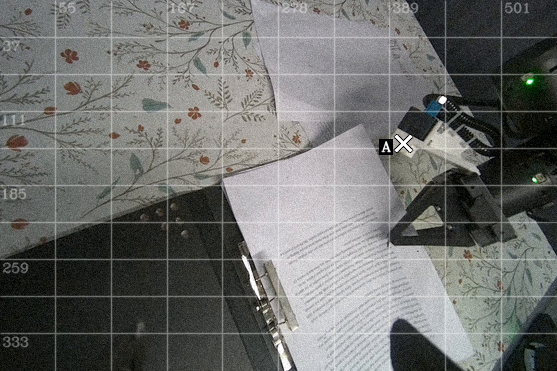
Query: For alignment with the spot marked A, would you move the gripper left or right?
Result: right
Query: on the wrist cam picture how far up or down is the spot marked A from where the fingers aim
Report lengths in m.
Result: up: 0.011 meters
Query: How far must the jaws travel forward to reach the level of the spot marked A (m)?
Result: 0.206 meters
